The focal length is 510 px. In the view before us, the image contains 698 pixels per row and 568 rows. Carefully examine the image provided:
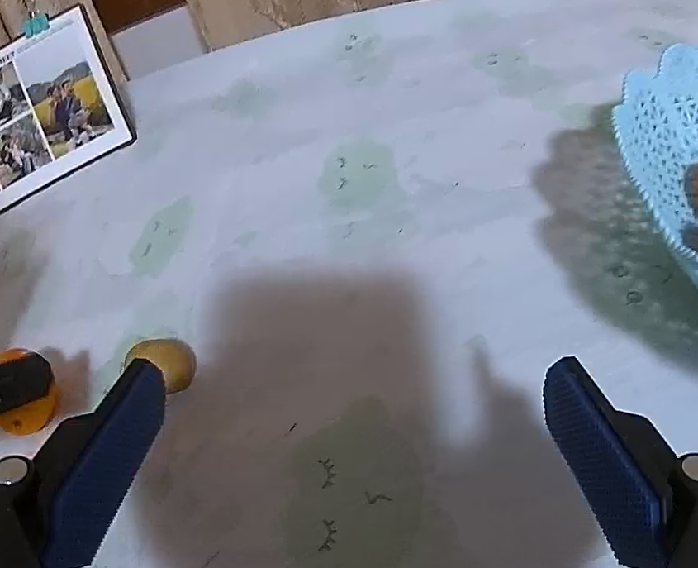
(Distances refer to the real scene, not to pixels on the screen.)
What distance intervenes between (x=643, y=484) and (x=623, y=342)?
0.347 ft

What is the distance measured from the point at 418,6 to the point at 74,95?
13.24 inches

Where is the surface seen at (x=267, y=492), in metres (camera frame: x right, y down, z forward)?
(-0.027, 0.071, 0.161)

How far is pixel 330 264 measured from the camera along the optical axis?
0.765 feet

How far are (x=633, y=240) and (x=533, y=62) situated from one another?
0.20 m

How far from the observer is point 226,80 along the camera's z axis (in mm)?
452

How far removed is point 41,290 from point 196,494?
201 mm

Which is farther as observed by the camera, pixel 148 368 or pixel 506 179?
pixel 506 179

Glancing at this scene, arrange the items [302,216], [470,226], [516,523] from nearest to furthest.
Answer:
[516,523], [470,226], [302,216]

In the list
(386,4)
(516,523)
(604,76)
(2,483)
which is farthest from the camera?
(386,4)

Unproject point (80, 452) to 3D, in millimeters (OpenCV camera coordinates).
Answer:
(-47, 31, 77)

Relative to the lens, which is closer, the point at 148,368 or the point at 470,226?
the point at 148,368

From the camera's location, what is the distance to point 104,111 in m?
0.41

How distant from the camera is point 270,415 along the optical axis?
0.599 feet

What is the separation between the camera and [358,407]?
175 mm

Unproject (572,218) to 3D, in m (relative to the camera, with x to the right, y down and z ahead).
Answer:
(0.100, -0.027, 0.210)

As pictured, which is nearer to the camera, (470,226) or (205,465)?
(205,465)

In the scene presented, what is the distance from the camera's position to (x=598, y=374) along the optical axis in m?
0.16

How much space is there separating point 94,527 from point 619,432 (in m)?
0.10

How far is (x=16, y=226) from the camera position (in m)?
0.37

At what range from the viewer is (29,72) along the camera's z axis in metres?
0.37

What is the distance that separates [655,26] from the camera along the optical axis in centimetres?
33.2

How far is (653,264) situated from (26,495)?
0.21 metres
